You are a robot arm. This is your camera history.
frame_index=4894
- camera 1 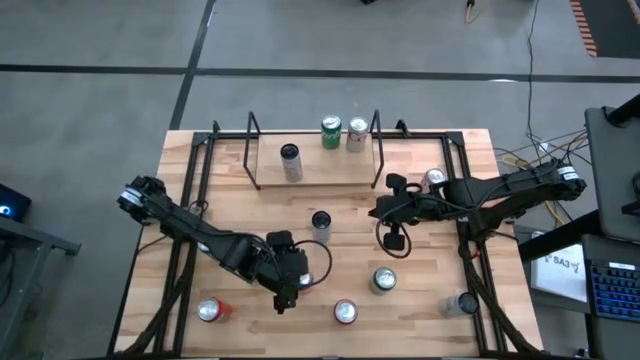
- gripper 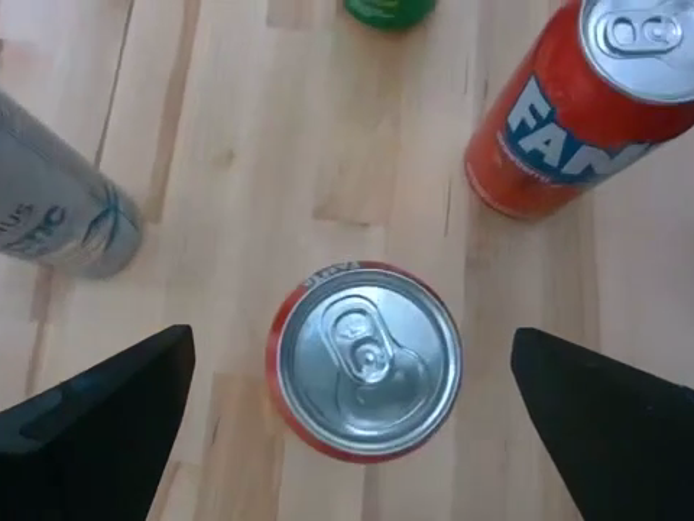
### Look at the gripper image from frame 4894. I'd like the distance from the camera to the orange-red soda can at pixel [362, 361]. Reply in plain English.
The orange-red soda can at pixel [362, 361] is at a depth of 0.138 meters.

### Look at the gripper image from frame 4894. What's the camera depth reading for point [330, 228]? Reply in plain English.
The z-distance from the camera to point [330, 228] is 0.271 meters.

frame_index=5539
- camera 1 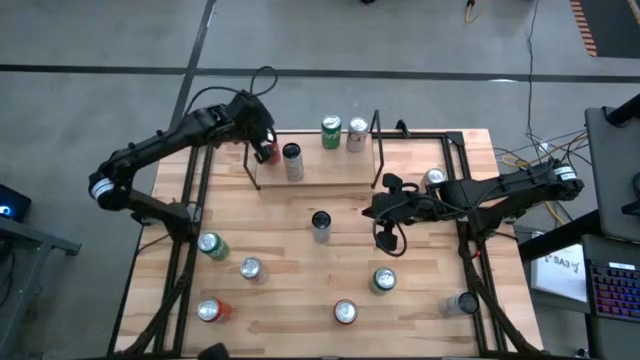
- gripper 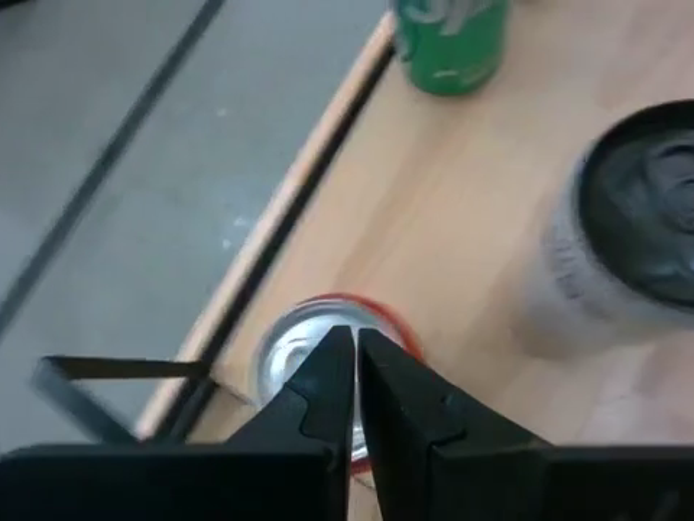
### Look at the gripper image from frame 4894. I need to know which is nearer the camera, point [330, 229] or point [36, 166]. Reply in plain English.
Measured from the camera, the closer of point [330, 229] and point [36, 166] is point [36, 166].

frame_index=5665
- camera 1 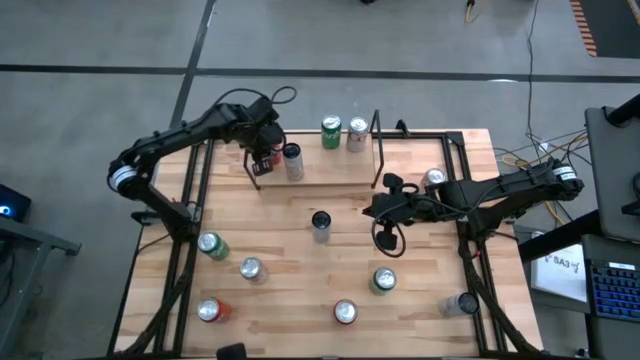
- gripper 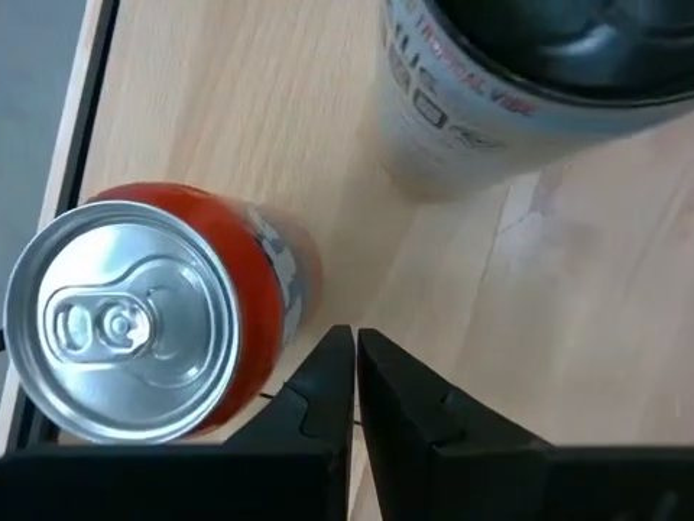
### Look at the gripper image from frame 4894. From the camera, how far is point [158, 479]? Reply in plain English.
Point [158, 479] lies at roughly 0.086 meters from the camera.

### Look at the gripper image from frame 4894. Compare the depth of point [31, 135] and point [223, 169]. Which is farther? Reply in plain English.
Between point [31, 135] and point [223, 169], the greater distance from the camera belongs to point [223, 169].

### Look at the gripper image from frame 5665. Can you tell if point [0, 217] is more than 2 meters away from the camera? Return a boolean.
false

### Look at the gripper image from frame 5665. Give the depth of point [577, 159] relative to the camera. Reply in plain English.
Point [577, 159] sits 0.253 meters from the camera.

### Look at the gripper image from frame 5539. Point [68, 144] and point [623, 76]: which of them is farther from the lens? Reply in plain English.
Measured from the camera, the farther of point [68, 144] and point [623, 76] is point [68, 144].

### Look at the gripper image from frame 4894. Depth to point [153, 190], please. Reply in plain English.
The depth of point [153, 190] is 0.270 meters.

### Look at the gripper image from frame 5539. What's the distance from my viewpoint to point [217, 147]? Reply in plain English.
The distance from the camera to point [217, 147] is 1.370 meters.

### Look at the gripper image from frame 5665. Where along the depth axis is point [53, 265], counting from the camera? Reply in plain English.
Along the camera's viewing axis, point [53, 265] is 0.105 meters out.

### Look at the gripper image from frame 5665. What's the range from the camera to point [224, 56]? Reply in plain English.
From where the picture was taken, point [224, 56] is about 0.212 meters away.

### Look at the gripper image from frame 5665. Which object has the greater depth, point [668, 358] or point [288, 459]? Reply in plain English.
Comparing how far point [668, 358] and point [288, 459] are from the camera, the farther is point [668, 358].

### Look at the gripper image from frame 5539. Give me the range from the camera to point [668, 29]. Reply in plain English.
Point [668, 29] has a depth from the camera of 0.288 meters.

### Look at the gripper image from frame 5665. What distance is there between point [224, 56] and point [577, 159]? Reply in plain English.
In the real scene, point [224, 56] and point [577, 159] are separated by 0.185 meters, point to point.

